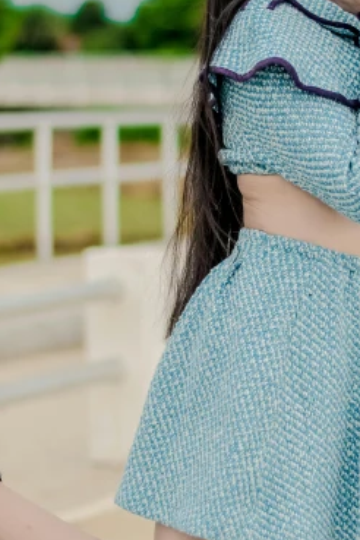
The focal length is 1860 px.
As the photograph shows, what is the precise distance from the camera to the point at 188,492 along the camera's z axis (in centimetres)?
273

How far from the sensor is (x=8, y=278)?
1210 cm

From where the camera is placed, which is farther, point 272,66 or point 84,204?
point 84,204

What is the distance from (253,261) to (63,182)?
32.0 ft

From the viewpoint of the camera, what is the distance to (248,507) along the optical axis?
8.70ft

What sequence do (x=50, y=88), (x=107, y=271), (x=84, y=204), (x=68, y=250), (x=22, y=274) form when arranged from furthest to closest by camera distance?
(x=50, y=88)
(x=84, y=204)
(x=68, y=250)
(x=22, y=274)
(x=107, y=271)

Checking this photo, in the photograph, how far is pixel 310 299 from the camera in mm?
2741

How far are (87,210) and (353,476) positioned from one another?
26045 mm

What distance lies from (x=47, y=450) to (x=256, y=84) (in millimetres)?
4596

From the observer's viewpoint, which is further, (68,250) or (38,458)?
(68,250)

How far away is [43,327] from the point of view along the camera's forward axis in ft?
33.3

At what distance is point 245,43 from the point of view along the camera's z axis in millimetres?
2772

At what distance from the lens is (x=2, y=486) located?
2898 mm

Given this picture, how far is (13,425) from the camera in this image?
7.86m

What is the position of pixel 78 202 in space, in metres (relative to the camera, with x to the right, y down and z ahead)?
(-1.67, -1.10, 30.59)

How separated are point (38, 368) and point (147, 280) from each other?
3215mm

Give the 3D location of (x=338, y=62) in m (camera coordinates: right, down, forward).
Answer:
(0.24, -0.31, 2.77)

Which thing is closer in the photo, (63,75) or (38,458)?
(38,458)

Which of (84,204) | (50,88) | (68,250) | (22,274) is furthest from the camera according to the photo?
(50,88)

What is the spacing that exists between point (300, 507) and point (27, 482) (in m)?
3.94

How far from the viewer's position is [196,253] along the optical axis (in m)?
3.04

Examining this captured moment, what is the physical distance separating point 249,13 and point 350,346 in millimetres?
523

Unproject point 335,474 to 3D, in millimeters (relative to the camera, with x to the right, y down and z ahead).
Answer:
(228, 300, 2725)
